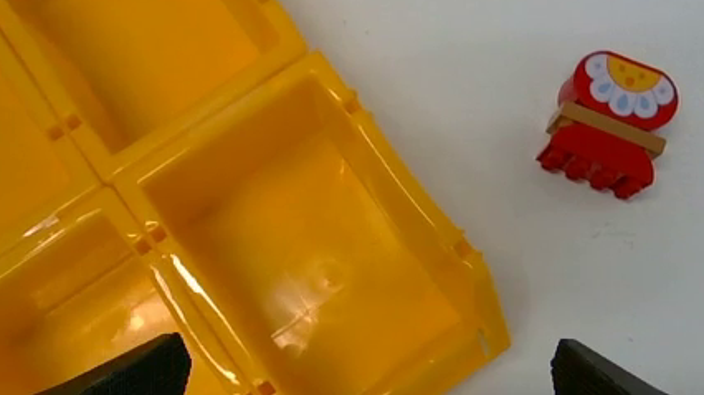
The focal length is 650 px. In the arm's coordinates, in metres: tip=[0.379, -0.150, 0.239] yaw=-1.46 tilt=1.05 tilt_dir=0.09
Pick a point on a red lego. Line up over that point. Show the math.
Red lego: pixel (617, 99)
Going straight down, the gripper lands at: (366, 365)
Error right in the picture ≈ 0.141 m
Error up in the picture ≈ 0.152 m
Picture right, in the arm's axes = (cos(yaw), sin(yaw)) = (cos(-1.46), sin(-1.46)) = (0.111, -0.994)
Picture up, in the arm's axes = (-sin(yaw), cos(yaw)) = (0.994, 0.111)
Move = error right × picture right + error up × picture up = 0.141 × (0.111, -0.994) + 0.152 × (0.994, 0.111) = (0.167, -0.123) m
Goal = tip + move = (0.379, -0.150) + (0.167, -0.123) = (0.546, -0.273) m
Length of the move = √(0.167² + (-0.123)²) = 0.207 m
Lined up before the move (within 0.02 m)? 0.207 ≥ 0.02, so no
